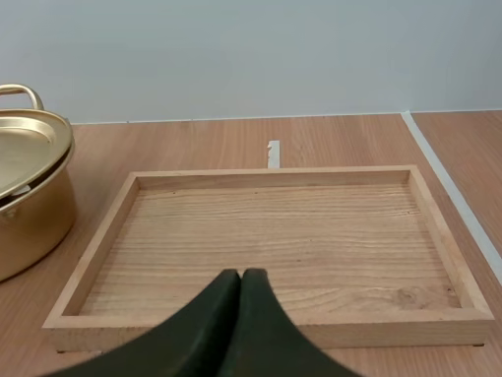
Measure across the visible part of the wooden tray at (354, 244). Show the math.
Actual size ≈ 26.1 cm
Edges: (78, 263), (461, 254)
Size in the image = √((461 − 78)² + (263 − 254)²) = 383 px
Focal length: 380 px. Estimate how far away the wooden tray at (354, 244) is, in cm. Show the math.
Distance from the camera = focal length × actual size ÷ size in the image = 380 × 26.1 ÷ 383 = 25.9 cm
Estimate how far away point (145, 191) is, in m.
0.345
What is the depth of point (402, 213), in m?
0.310
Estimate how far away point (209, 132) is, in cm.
45.3
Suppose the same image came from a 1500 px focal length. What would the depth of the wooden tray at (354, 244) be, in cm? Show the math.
Distance from the camera = focal length × actual size ÷ size in the image = 1500 × 26.1 ÷ 383 = 102.2 cm
